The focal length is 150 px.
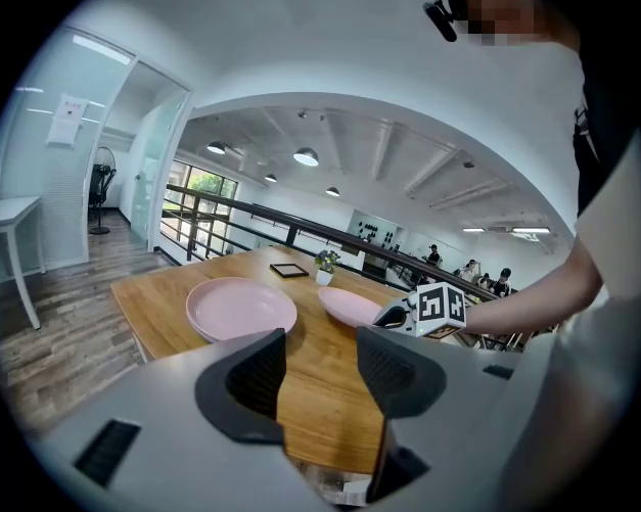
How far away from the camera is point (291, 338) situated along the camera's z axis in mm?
328

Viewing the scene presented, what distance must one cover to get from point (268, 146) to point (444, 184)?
19.463ft

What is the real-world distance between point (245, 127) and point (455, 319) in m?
5.728

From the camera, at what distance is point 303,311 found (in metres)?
0.448

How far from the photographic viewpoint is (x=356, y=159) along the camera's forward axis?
4.663m

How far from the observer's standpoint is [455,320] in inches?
7.21

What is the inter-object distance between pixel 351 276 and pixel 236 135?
5.740 m

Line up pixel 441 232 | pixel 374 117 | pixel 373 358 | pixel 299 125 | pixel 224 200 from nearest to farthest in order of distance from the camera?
pixel 373 358
pixel 224 200
pixel 374 117
pixel 299 125
pixel 441 232

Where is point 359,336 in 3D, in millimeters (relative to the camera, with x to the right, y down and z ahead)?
(25, 53, 93)

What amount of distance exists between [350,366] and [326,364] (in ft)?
0.185

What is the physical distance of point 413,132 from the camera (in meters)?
2.291

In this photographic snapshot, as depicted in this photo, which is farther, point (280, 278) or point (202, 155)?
point (202, 155)

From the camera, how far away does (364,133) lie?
3256 millimetres

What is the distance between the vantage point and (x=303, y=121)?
3.109 metres

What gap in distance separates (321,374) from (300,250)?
989mm

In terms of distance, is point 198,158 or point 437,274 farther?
point 198,158

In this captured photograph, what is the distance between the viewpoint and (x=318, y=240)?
20.426 feet

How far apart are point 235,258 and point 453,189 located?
18.970ft

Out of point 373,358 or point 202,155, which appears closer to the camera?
point 373,358

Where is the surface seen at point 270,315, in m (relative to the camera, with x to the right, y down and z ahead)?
(-0.127, 0.150, 0.366)

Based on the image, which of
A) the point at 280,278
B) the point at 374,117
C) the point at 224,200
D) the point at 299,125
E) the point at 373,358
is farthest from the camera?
the point at 299,125

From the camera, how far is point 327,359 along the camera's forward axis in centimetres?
30.0

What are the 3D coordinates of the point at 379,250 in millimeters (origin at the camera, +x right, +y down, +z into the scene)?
(431, -37, 1081)
